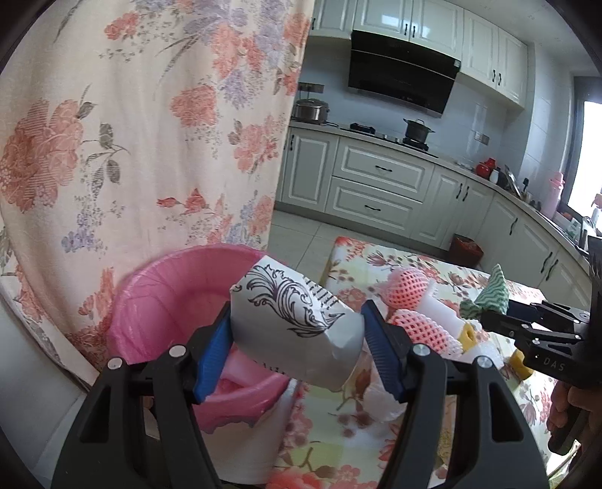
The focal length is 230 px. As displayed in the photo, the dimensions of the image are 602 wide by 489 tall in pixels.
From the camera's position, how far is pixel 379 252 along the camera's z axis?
52.7 centimetres

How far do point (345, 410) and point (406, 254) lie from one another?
0.42 m

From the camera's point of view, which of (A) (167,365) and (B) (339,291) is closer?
(A) (167,365)

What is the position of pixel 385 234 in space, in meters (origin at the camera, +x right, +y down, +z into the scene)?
(0.698, -0.105, 1.808)

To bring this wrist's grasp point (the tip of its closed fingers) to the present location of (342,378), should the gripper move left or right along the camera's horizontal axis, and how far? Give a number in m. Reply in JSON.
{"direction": "right", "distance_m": 0.021}

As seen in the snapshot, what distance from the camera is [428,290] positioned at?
0.30m

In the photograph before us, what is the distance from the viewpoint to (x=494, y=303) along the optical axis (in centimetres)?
14.8

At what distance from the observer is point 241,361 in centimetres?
31.0

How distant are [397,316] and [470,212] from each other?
1749 mm

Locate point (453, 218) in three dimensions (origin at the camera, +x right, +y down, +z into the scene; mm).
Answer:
(1215, -232, 1539)

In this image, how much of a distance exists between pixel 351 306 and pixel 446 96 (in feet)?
6.70

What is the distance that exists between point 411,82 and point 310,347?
7.030ft

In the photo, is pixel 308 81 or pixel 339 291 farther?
pixel 308 81

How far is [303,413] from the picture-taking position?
21.9 cm

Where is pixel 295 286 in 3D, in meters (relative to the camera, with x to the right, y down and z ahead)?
(-0.002, 0.018, 0.106)

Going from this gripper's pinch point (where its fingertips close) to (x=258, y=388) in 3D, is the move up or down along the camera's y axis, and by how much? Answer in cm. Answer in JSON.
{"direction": "down", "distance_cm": 8.5}

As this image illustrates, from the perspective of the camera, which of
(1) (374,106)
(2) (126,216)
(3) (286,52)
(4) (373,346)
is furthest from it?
(1) (374,106)

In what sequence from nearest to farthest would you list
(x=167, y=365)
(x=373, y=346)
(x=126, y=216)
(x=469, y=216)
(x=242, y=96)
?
(x=167, y=365)
(x=373, y=346)
(x=126, y=216)
(x=242, y=96)
(x=469, y=216)

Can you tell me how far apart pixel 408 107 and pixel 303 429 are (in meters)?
2.28

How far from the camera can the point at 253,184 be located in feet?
1.80

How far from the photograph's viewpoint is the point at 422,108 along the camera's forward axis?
5.282 feet

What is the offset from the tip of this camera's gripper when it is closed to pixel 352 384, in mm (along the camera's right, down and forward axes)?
(69, 141, 125)

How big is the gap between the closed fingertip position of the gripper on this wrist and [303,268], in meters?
1.29

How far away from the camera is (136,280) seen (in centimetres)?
24.6

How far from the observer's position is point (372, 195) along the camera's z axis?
5.519 feet

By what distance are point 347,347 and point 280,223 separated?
1.78 metres

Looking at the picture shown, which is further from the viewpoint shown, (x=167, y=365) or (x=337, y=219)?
(x=337, y=219)
